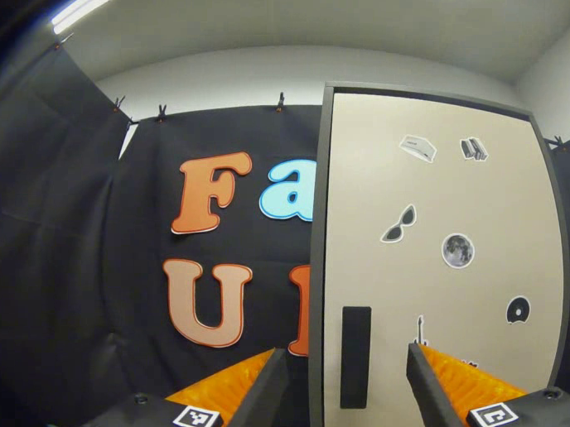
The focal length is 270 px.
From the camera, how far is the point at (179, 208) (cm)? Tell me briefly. Somewhere near 89.0 centimetres.
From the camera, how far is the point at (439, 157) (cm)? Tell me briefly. Somewhere near 29.5 centimetres.
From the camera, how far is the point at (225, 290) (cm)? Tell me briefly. Somewhere near 73.6 centimetres.
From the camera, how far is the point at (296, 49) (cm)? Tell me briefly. Somewhere near 135.4 centimetres.
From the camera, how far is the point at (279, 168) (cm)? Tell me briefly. Somewhere near 90.1 centimetres.
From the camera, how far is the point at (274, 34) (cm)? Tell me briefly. Somewhere near 137.4 centimetres.
